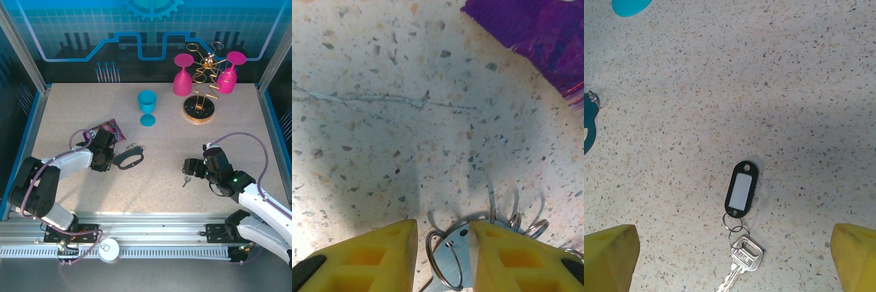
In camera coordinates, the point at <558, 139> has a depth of 11.2 cm.
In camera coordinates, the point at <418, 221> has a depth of 10.2 cm.
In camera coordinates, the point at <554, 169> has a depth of 11.9 cm.
